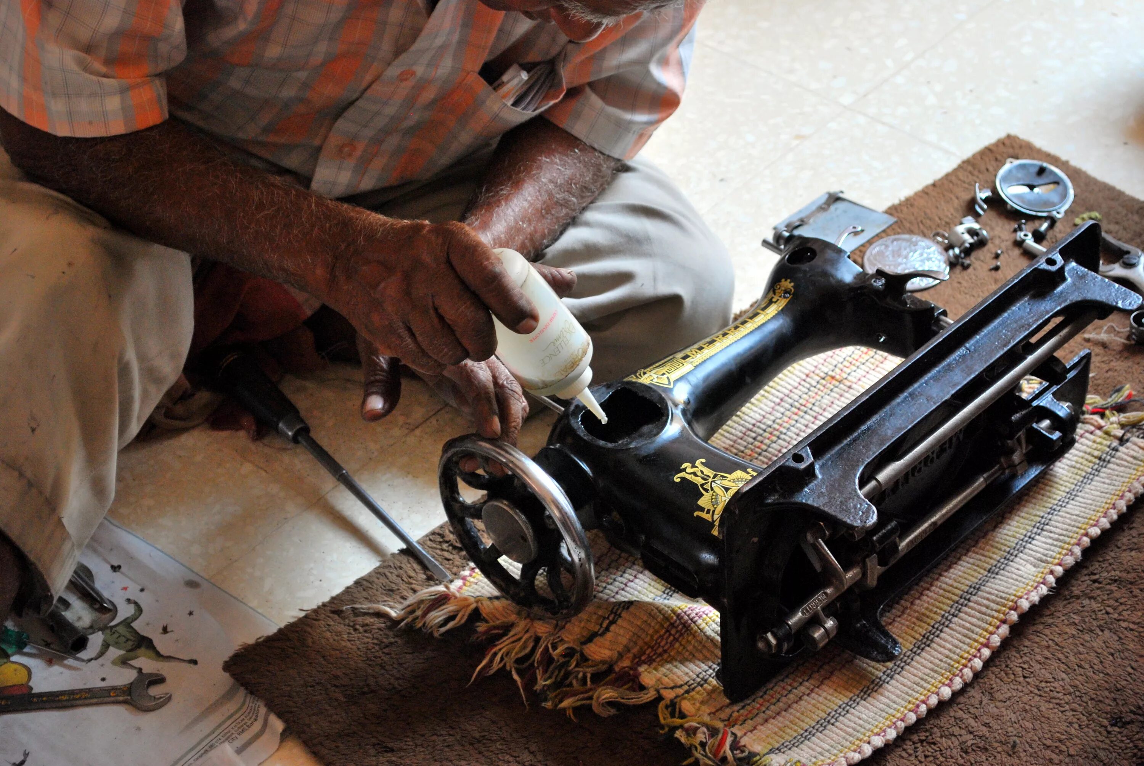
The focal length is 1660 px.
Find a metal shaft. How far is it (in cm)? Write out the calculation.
Position in the image: (974, 407)
Edges: (864, 496), (1093, 312)
Size in pixels = √((1093 - 864)² + (496 - 312)²) = 294 px
True size ≈ 17.7 cm
Distance from the camera = focal length × true size / size in pixels = 1660 × 17.7 / 294 = 99.9 cm
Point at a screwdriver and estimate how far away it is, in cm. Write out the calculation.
Position in the image: (296, 430)
Edges: (214, 354), (450, 581)
Size in pixels = √((450 - 214)² + (581 - 354)²) = 327 px
True size ≈ 25.6 cm
Distance from the camera = focal length × true size / size in pixels = 1660 × 25.6 / 327 = 130.0 cm
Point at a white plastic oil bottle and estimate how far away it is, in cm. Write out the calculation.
Position in the image: (548, 341)
Edges: (505, 247), (601, 422)
Size in pixels = √((601 - 505)² + (422 - 247)²) = 200 px
True size ≈ 11.9 cm
Distance from the camera = focal length × true size / size in pixels = 1660 × 11.9 / 200 = 98.8 cm
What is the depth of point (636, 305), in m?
1.271
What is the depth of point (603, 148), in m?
1.293
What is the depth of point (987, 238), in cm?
142.1
